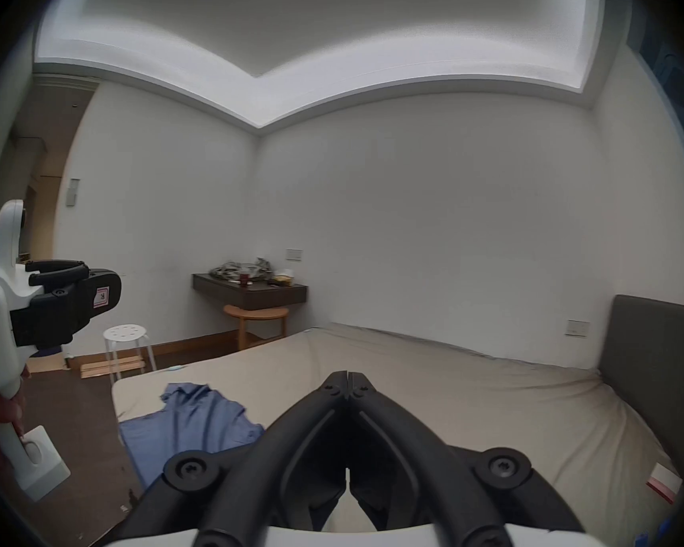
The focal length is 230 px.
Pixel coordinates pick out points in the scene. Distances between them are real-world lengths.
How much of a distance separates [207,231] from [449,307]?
2.16 m

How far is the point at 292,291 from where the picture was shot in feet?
5.67

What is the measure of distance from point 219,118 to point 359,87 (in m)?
1.44

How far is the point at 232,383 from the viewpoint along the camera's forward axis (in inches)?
28.69

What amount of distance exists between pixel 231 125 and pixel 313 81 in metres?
0.98

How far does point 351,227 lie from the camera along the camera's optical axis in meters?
1.67

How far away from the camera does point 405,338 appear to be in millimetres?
1429

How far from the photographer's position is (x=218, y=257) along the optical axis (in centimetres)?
206.0

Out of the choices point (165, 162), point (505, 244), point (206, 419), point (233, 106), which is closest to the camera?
point (206, 419)

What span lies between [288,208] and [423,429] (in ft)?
6.88

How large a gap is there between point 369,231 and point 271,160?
4.603 feet

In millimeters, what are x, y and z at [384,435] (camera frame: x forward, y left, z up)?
(63, -14, -55)

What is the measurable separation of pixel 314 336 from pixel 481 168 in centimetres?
151.9

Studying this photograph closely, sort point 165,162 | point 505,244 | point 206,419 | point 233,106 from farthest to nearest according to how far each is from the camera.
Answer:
point 233,106, point 165,162, point 505,244, point 206,419

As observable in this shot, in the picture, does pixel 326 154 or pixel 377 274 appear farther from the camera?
pixel 326 154

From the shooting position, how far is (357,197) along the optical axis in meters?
1.64

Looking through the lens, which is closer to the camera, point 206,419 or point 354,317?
point 206,419

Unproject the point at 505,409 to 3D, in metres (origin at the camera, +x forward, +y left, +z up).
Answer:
(0.612, -0.627, -0.516)

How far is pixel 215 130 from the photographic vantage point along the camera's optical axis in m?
1.79

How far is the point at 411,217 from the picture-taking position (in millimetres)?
1438

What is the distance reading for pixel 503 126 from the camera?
3.528 ft

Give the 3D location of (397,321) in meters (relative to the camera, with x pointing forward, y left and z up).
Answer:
(1.487, -0.380, -0.322)

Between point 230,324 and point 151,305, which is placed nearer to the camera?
point 151,305
